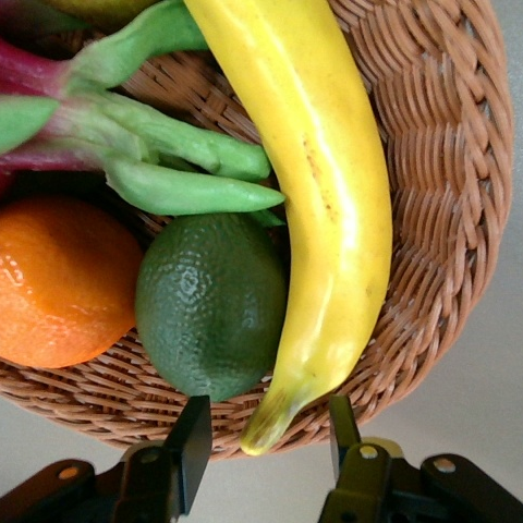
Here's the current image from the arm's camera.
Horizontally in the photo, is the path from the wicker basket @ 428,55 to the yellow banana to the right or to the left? left
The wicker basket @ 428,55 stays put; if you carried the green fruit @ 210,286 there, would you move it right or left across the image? right
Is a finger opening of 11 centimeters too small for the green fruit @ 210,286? Nope
